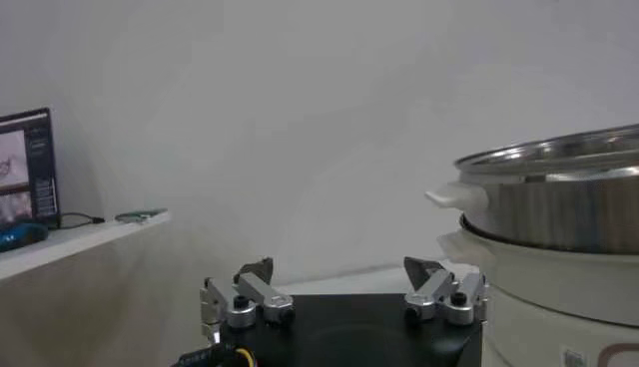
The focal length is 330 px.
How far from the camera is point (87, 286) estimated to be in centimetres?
78.2

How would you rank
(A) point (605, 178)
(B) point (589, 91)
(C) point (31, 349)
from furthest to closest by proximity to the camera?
(C) point (31, 349) → (B) point (589, 91) → (A) point (605, 178)

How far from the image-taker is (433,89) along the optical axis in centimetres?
65.0

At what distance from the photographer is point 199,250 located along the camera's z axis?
2.432 feet

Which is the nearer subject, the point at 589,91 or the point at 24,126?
the point at 589,91

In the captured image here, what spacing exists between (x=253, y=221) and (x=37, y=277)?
22.47 inches

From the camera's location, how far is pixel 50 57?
28.91 inches

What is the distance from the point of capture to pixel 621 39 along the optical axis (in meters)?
0.598

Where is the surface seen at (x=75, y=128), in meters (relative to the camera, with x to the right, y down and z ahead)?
(-0.569, -0.134, 0.746)

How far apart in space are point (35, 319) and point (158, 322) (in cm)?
32.5

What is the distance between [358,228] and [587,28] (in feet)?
1.882

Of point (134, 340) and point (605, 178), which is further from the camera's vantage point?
point (134, 340)

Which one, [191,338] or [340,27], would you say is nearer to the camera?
[340,27]

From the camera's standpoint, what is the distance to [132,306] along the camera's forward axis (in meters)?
0.774

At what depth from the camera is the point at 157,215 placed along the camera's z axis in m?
0.571

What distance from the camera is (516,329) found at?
0.313 meters

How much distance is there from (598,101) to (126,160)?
0.982 m

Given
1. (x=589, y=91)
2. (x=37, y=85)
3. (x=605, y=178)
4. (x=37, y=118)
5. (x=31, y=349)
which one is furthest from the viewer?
(x=31, y=349)

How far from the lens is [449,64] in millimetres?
642

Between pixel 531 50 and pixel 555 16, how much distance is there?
7.1 centimetres

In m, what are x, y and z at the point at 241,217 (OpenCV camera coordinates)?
(-0.179, 0.069, 0.722)

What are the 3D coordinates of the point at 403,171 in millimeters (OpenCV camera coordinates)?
(167, -32, 674)

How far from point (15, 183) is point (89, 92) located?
242 millimetres
